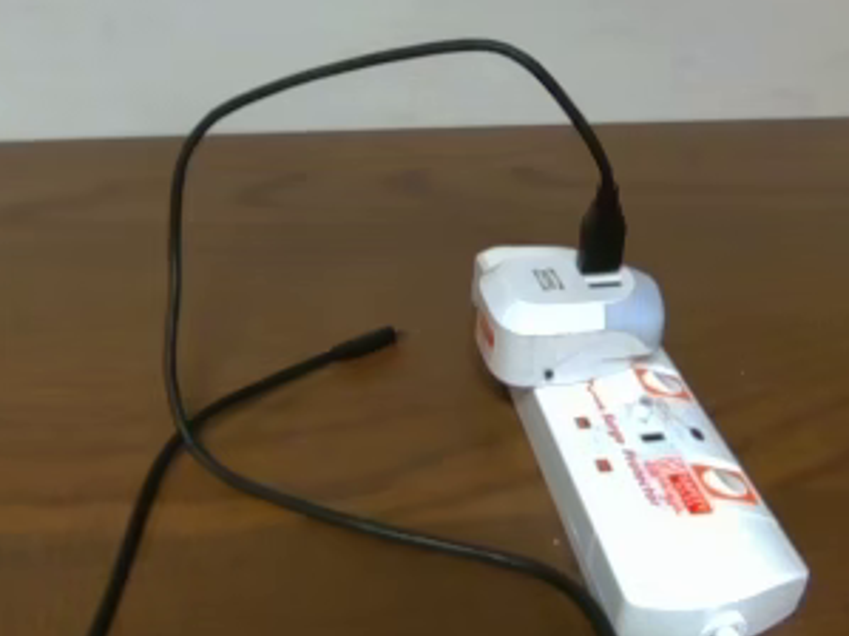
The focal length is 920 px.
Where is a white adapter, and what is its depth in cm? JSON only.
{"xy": [563, 325], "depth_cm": 34.4}
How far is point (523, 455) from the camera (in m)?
0.345
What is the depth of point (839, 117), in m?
0.622
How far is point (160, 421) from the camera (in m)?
0.364
